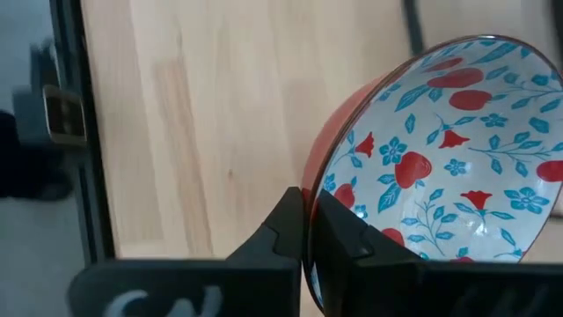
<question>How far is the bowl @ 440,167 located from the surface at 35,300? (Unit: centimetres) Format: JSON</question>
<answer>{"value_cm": 38.0}</answer>
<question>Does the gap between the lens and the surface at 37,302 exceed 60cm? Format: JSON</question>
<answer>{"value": false}</answer>
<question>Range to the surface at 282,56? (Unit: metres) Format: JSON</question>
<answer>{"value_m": 0.300}</answer>
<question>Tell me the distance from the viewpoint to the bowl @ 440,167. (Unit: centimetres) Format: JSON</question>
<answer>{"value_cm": 14.8}</answer>
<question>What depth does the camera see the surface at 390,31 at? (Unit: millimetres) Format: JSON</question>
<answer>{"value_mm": 308}</answer>
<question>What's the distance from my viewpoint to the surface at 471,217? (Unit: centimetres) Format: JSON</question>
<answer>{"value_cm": 14.7}</answer>
